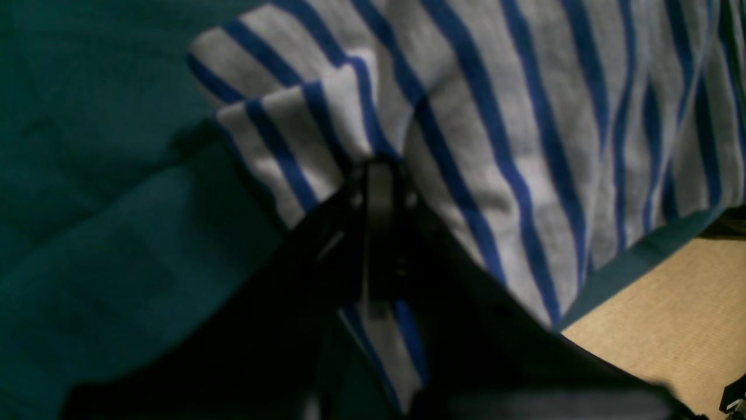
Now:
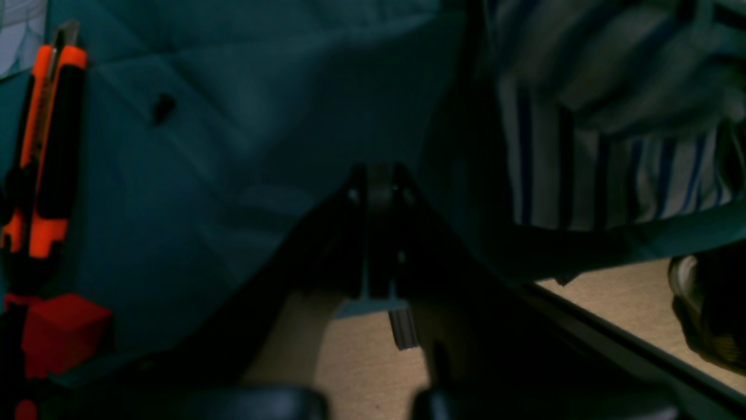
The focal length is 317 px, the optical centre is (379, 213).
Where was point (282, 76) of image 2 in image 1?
[18, 327]
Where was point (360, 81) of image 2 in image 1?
[125, 289]
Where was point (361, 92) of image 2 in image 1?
[133, 301]
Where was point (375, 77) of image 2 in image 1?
[142, 274]
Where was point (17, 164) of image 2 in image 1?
out of view
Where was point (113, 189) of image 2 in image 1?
out of view
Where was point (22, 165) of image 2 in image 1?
out of view
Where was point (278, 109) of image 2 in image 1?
[37, 369]
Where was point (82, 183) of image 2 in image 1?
out of view
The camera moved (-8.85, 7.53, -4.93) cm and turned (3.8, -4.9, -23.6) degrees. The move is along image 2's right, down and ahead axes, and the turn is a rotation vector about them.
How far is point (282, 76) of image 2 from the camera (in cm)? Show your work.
Same point in image 1: (18, 327)
Lens distortion: too large to triangulate
Depth by eye ~ 18.8 cm
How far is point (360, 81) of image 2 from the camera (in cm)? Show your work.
Same point in image 1: (125, 289)
Lens distortion: small
Corrected for the turn = (125, 289) rotated by (-3.8, 4.9, 23.6) degrees = (152, 208)
Disparity in x = 152 - 360 = -208 px
Pixels from centre = 152 - 379 = -227 px
Depth = (focal length * move right - pixels from centre * move ahead) / disparity = (317 * (-8.85) - (-227) * (-4.93)) / (-208) = (-2805.45 - 1119.11) / (-208) = -3924.56 / (-208) = 18.9 cm
